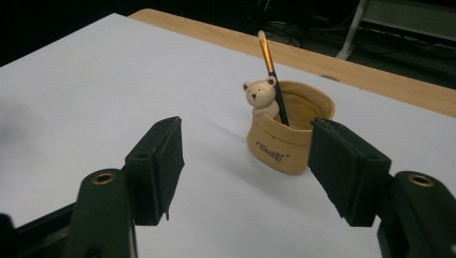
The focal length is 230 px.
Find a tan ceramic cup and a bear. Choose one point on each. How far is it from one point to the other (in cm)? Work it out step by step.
Tan ceramic cup: at (278, 142), depth ≈ 22.9 cm
Bear: at (260, 89), depth ≈ 21.1 cm
Gap across the image ≈ 5.2 cm
Depth gap = 22.9 - 21.1 = 1.8 cm
Distance = √(gap across the image² + depth gap²) = √(5.2² + 1.8²) = 5.5 cm
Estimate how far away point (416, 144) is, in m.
0.283
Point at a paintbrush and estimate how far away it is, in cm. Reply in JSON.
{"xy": [264, 42], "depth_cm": 24.2}
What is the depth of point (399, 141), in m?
0.288
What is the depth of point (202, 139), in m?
0.310
